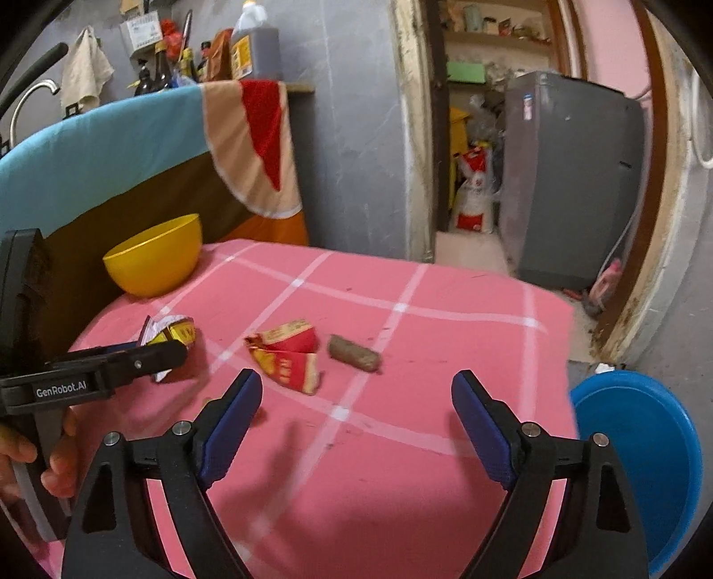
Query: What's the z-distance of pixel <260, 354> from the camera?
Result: From the viewpoint of this photo, pixel <260, 354> is 6.3 inches away.
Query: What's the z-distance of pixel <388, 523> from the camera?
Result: From the viewpoint of this photo, pixel <388, 523> is 3.7 inches away.
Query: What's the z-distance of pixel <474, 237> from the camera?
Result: From the viewpoint of this photo, pixel <474, 237> is 53.3 inches away.
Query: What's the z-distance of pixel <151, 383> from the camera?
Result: From the viewpoint of this photo, pixel <151, 383> is 6.7 inches away.
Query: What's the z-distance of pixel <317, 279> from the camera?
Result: From the viewpoint of this photo, pixel <317, 279> is 10.6 inches away.
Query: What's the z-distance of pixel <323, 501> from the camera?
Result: From the viewpoint of this photo, pixel <323, 501> is 4.2 inches away.
